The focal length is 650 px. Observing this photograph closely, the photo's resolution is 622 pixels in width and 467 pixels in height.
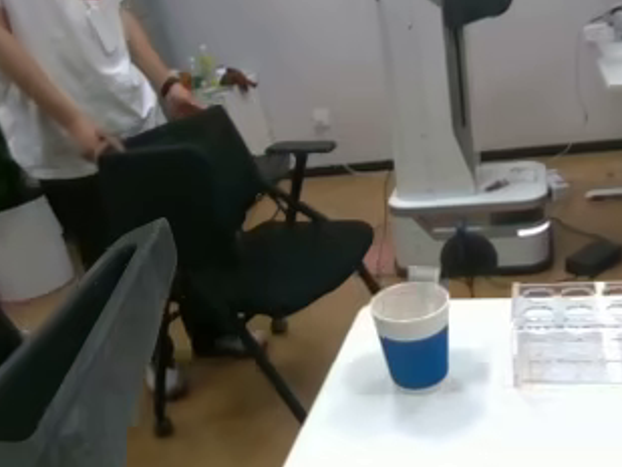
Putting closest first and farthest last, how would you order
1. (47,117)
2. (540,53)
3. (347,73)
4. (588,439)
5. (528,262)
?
(588,439) < (47,117) < (528,262) < (540,53) < (347,73)

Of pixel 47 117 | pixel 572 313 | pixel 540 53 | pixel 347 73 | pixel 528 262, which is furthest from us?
pixel 347 73

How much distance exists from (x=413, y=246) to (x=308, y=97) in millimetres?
1629

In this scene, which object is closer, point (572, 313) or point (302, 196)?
point (572, 313)

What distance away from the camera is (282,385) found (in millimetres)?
1464

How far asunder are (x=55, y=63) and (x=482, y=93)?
7.841ft

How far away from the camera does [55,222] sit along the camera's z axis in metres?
3.02

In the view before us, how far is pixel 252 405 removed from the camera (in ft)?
6.26

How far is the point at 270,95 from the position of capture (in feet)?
12.41

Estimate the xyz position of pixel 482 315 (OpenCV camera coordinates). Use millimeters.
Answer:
(201, 95, 741)

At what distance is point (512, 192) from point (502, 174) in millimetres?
200

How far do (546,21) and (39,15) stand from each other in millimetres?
2479

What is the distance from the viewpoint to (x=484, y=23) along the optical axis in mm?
3345

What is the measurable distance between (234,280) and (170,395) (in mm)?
602

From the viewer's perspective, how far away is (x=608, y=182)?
294.2 centimetres

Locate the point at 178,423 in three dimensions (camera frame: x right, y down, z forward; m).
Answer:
(-0.381, 0.554, 1.904)

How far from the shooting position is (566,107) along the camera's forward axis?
342.1cm

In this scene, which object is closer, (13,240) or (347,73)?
(13,240)

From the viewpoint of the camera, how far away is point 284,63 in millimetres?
3687

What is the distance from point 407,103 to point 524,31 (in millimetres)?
1444

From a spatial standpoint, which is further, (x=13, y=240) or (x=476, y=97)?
(x=476, y=97)

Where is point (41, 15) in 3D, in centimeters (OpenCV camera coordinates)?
(-65.7, -53.5, 169.7)

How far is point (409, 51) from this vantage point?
215.0 cm
